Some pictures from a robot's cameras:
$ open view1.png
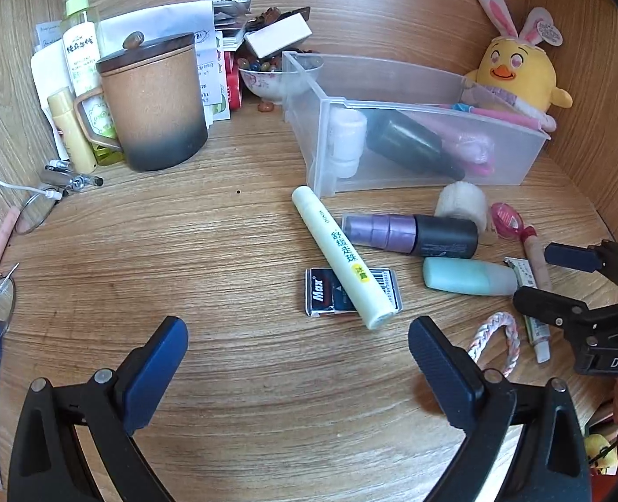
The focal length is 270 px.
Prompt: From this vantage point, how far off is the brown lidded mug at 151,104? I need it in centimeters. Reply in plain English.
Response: From where the picture was taken, the brown lidded mug at 151,104 is about 16.0 cm away.

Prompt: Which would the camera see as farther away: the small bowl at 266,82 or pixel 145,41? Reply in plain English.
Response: Measured from the camera, the farther of the small bowl at 266,82 and pixel 145,41 is the small bowl at 266,82.

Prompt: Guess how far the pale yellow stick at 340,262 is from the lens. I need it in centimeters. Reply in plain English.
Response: Measured from the camera, the pale yellow stick at 340,262 is 13.3 cm away.

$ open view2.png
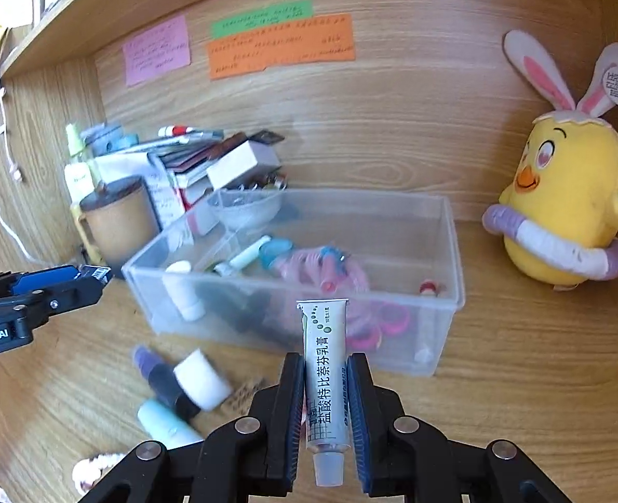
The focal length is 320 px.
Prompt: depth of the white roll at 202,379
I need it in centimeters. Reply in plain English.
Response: The range from the camera to the white roll at 202,379 is 18.6 cm.

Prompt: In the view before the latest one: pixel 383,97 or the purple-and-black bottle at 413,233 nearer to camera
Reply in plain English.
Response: In the comparison between pixel 383,97 and the purple-and-black bottle at 413,233, the closer to the camera is the purple-and-black bottle at 413,233.

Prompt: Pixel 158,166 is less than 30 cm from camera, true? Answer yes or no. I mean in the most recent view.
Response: no

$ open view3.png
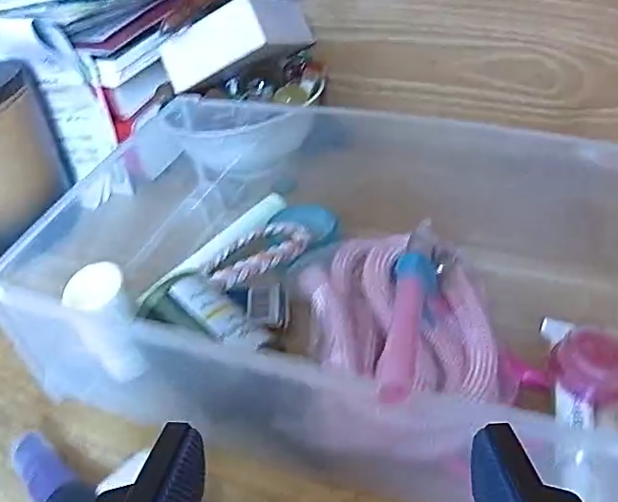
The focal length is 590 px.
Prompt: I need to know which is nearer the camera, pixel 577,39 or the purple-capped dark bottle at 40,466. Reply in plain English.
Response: From the camera's viewpoint, the closer of pixel 577,39 and the purple-capped dark bottle at 40,466 is the purple-capped dark bottle at 40,466.

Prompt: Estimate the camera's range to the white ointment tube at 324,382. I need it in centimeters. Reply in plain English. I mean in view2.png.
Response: The z-distance from the camera to the white ointment tube at 324,382 is 10.3 cm.

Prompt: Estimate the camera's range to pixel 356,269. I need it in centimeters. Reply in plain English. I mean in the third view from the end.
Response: The estimated depth of pixel 356,269 from the camera is 12.8 cm.

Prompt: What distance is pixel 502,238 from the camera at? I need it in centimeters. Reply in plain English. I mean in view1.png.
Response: The estimated depth of pixel 502,238 from the camera is 18.2 cm.

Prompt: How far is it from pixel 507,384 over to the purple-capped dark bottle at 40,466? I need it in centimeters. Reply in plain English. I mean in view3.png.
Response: The distance from pixel 507,384 to the purple-capped dark bottle at 40,466 is 18.7 cm.

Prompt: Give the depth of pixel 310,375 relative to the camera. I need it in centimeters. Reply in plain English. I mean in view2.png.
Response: The depth of pixel 310,375 is 10.4 cm.

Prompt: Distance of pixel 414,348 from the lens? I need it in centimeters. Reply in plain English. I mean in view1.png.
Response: Along the camera's viewing axis, pixel 414,348 is 10.1 cm out.

